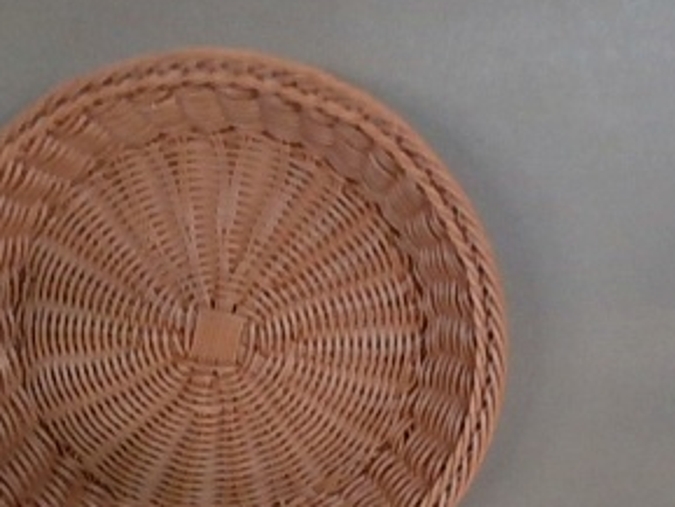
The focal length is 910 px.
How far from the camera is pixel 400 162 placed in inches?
17.14

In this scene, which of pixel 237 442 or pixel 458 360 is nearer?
pixel 458 360

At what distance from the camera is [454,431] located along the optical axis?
46.1cm

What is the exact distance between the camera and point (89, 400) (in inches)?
19.29

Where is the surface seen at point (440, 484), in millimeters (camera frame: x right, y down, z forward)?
(53, 119, 459)

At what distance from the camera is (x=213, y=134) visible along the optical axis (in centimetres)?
46.8

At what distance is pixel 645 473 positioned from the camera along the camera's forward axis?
520 mm

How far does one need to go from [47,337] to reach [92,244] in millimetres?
57

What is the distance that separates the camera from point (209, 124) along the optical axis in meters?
0.46

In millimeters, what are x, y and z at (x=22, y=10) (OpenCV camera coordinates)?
(-164, -126, 478)

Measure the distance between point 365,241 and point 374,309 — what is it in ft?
0.12

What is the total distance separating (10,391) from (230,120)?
0.18 meters

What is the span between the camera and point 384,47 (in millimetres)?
484

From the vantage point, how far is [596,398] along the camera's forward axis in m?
0.51

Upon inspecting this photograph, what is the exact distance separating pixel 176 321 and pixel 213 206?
6.5 cm

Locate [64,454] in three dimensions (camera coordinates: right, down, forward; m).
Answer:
(-0.149, 0.110, 0.491)

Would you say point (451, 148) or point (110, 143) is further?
point (451, 148)

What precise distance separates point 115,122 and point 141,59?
3.8cm

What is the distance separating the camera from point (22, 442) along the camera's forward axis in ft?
1.57

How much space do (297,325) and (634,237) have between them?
192 millimetres
